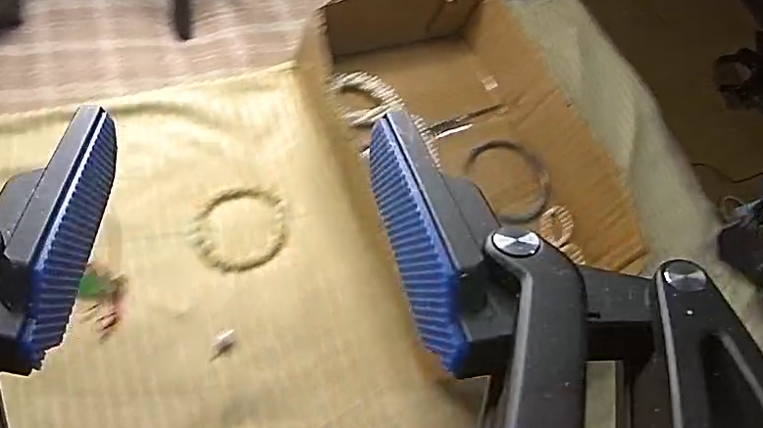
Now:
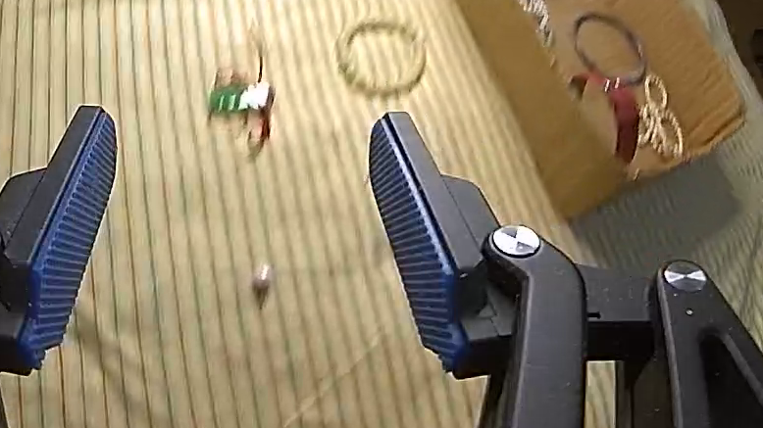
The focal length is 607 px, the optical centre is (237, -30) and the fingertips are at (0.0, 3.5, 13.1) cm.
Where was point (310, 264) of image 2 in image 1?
out of view
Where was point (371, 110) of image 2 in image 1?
[224, 286]
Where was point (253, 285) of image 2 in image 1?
out of view
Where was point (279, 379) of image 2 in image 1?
out of view
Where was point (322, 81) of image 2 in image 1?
[175, 259]
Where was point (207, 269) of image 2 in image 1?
out of view
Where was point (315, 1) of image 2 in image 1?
[173, 172]
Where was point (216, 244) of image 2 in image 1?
[71, 418]
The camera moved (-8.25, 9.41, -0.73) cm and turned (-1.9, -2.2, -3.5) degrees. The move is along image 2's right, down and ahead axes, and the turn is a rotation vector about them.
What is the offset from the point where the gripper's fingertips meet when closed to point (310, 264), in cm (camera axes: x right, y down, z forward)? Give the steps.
Match in image 1: out of view, so can't triangulate
Depth ≈ 26.6 cm
Right of the camera ≈ 3.5 cm
Down from the camera ≈ 14.2 cm
From the fingertips = (right, down, depth) - fingertips = (3.5, 14.2, 26.6) - (0.0, 3.5, 13.1) = (3.5, 10.7, 13.5) cm
Is that point where the fingertips would close? no
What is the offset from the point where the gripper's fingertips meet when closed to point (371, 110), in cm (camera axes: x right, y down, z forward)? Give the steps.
Match in image 1: (224, 286)
Lens distortion: too large to triangulate
Depth ≈ 33.5 cm
Right of the camera ≈ 7.7 cm
Down from the camera ≈ 8.0 cm
From the fingertips = (right, down, depth) - fingertips = (7.7, 8.0, 33.5) - (0.0, 3.5, 13.1) = (7.7, 4.5, 20.4) cm
Is that point where the fingertips would close? no
